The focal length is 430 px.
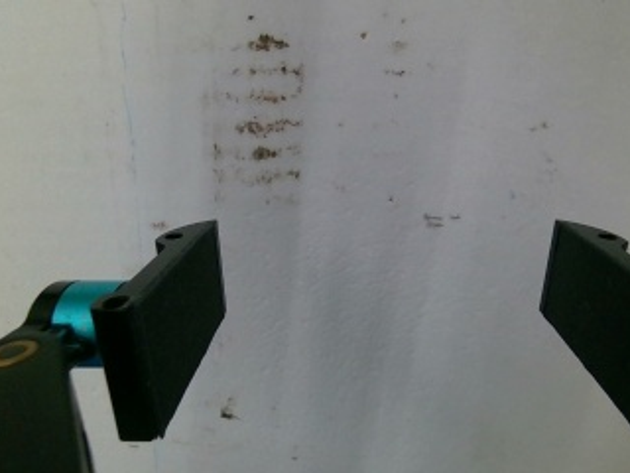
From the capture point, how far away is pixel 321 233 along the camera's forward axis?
196 millimetres

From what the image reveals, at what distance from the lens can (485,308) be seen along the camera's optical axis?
0.636ft

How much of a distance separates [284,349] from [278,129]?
10.6 cm

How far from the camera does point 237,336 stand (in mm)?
215

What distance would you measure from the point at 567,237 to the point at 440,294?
0.345 feet

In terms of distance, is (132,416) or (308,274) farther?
(308,274)

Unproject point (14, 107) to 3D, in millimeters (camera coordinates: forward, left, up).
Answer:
(202, 135, 58)

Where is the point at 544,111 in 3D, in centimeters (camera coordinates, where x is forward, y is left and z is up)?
(17.1, -9.6, 5.2)

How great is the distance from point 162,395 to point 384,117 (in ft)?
0.465

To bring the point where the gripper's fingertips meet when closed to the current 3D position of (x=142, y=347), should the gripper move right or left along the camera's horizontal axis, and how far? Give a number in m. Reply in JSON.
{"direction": "left", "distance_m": 0.046}

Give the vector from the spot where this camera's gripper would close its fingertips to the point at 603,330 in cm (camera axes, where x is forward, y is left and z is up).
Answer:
(-3.1, -4.0, -1.1)

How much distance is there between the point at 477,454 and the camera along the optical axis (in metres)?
0.212

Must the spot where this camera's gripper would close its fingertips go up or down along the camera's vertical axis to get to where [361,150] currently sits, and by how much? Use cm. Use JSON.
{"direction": "up", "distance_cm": 4.5}

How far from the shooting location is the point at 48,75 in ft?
0.645

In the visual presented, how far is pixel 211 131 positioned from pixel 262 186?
0.033 meters

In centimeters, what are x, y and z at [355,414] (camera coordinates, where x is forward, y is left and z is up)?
(21.6, -2.1, -9.1)

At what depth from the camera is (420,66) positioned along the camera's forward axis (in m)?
0.174

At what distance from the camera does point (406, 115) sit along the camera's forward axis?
0.587ft

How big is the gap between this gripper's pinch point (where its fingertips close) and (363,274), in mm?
87

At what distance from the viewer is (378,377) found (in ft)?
0.687

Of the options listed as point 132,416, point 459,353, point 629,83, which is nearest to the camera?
point 132,416

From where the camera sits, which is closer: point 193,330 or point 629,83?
point 193,330

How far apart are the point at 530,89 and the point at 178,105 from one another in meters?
0.150

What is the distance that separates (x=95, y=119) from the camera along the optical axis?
0.650 feet

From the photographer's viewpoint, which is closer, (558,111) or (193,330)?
(193,330)

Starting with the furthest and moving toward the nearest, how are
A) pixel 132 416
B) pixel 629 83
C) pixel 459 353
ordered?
pixel 459 353
pixel 629 83
pixel 132 416

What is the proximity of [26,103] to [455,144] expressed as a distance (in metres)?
0.192
